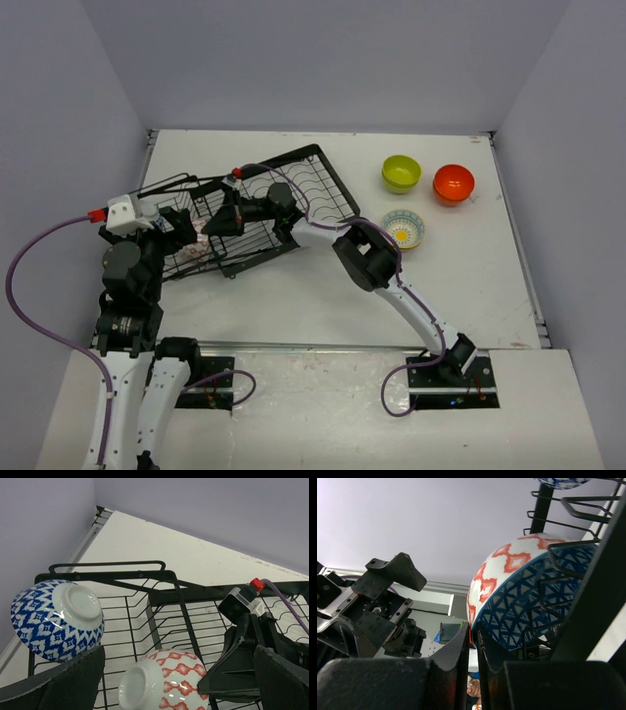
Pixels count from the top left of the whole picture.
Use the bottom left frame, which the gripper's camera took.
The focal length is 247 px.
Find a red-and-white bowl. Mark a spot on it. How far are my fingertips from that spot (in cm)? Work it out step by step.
Where the fingertips would meet: at (176, 663), depth ≈ 14.8 cm
Red-and-white bowl: at (166, 697), depth ≈ 24.2 cm
Forward = object depth - fingertip depth = 24.2 - 14.8 = 9.4 cm
Right of the fingertips ≈ -1.5 cm
Down from the fingertips ≈ 5.0 cm
Total distance = sqrt(forward^2 + right^2 + down^2) = sqrt(9.4^2 + (-1.5)^2 + 5.0^2) = 10.8 cm
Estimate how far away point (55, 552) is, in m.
0.535
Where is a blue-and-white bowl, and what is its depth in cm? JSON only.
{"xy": [56, 620], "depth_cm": 27.3}
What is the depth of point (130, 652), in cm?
44.7
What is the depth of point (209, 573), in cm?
61.4
